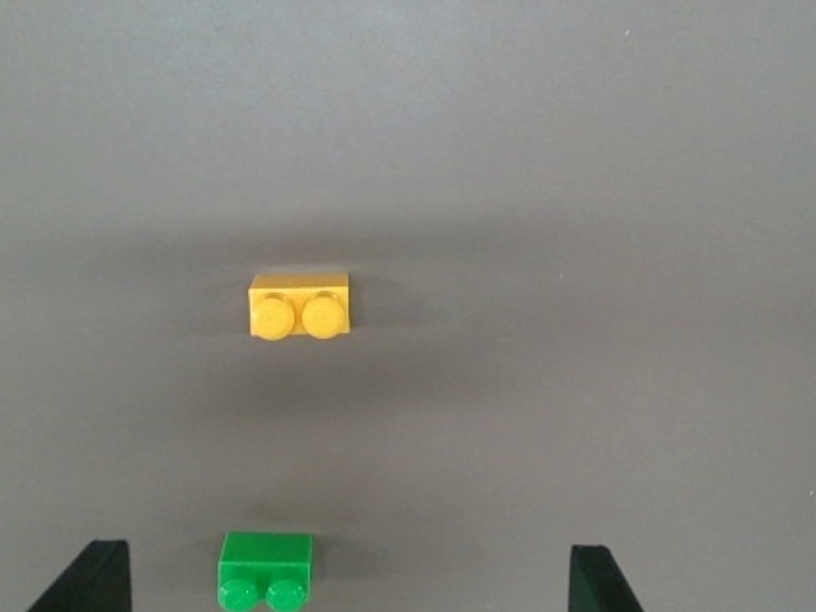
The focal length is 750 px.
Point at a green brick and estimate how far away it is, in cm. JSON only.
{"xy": [266, 572], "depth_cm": 51.0}
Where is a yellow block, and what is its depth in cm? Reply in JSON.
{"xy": [301, 305], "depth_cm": 46.8}
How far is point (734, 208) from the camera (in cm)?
52.1
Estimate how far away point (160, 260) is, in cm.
49.4
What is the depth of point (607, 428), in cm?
55.4
